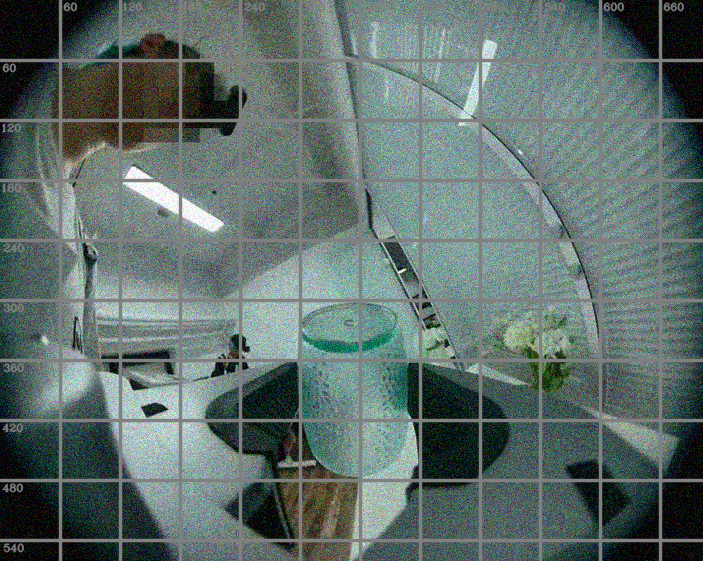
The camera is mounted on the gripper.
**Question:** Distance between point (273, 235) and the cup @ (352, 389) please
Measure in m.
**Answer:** 3.21m

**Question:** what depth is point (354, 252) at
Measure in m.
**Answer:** 2.45m

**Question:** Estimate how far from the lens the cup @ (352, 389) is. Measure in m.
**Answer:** 0.07m

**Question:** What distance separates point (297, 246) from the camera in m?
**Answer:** 2.64m

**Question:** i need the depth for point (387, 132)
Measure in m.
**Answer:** 0.69m

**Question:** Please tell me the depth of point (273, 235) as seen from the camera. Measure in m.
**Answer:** 2.79m

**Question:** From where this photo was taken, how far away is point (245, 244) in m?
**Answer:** 2.86m

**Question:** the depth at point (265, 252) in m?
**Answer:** 2.74m

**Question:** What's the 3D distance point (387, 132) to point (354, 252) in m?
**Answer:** 1.81m

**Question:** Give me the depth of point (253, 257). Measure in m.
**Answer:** 2.76m

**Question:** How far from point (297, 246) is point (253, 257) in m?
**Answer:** 0.90m

